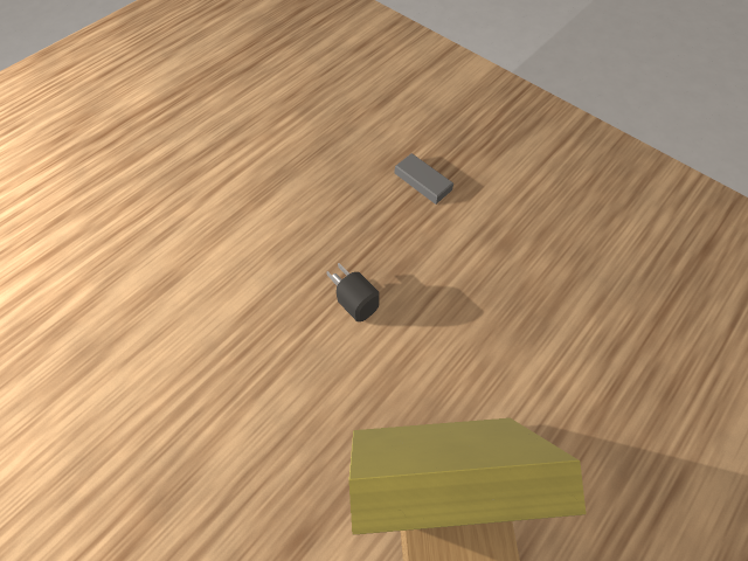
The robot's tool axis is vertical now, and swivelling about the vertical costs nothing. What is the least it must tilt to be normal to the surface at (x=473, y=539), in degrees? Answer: 0
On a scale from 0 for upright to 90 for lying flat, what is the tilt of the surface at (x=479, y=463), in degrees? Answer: 23
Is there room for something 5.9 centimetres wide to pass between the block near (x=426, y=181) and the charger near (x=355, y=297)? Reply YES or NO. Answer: YES
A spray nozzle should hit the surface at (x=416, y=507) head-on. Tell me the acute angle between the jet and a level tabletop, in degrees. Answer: 68
